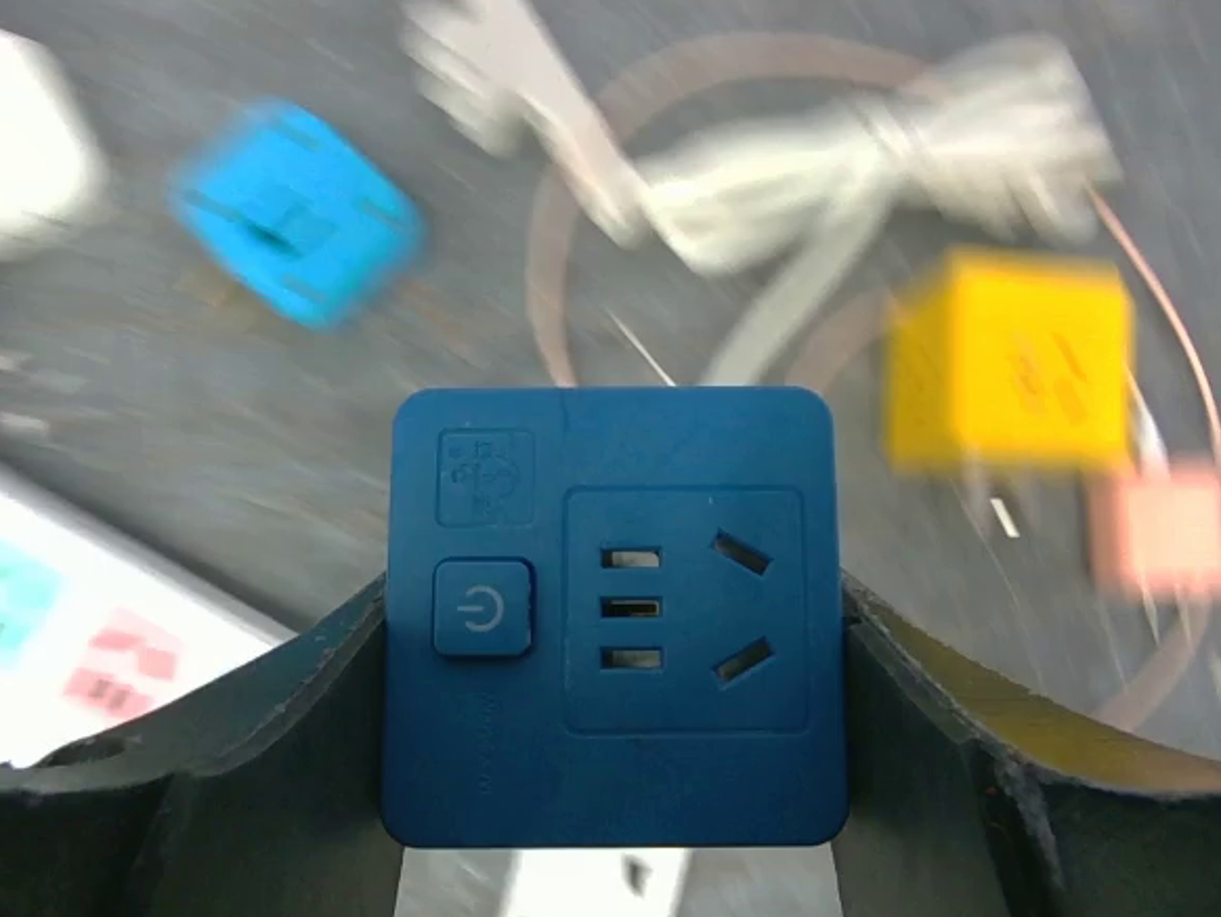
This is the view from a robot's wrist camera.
Input: To place the blue cube at (309, 227) at the white power strip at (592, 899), which direction across the image would it travel, left or right?
Output: right
Input: Hey, can you tell me if the blue cube at (309, 227) is wider than 10 cm? Yes or no?
Output: no
Input: To be placed on the white power strip, does the blue cube at (309, 227) have to go down or up in the frame?
Output: down
